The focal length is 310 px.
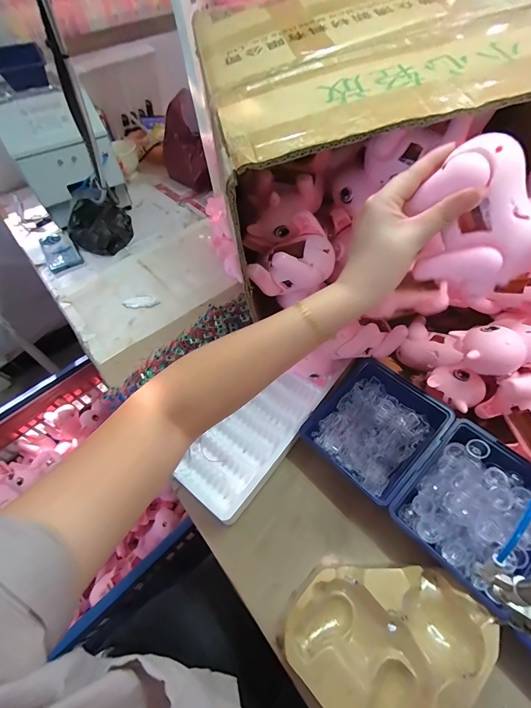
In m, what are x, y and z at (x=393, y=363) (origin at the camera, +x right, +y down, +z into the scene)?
(0.214, 0.016, 0.526)

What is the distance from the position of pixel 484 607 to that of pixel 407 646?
3.56 inches

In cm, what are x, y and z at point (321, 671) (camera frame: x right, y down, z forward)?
(5.7, 32.4, 32.1)

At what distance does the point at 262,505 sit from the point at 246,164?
41.7cm

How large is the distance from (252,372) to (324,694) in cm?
32.7

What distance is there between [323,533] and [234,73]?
0.575m

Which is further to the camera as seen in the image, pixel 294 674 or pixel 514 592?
pixel 294 674

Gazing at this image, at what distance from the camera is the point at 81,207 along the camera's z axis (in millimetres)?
854

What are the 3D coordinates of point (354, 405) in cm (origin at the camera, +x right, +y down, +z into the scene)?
(13.8, 8.0, 48.7)

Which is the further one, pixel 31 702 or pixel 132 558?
pixel 132 558

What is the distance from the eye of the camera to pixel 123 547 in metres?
0.834

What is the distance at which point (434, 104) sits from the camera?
278 millimetres

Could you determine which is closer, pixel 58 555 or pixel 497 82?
pixel 58 555

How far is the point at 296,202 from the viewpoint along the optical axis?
409mm

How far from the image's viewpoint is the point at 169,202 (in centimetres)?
94.8

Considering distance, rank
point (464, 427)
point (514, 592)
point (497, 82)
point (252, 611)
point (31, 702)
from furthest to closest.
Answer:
point (464, 427)
point (252, 611)
point (497, 82)
point (514, 592)
point (31, 702)

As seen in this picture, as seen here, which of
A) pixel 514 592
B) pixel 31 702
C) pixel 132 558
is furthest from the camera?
pixel 132 558

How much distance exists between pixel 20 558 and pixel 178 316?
1.774ft

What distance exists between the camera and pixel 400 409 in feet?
1.536

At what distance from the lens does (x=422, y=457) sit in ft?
1.328

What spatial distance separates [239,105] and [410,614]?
1.863ft

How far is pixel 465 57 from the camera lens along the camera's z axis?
307 mm

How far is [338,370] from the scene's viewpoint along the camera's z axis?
516mm
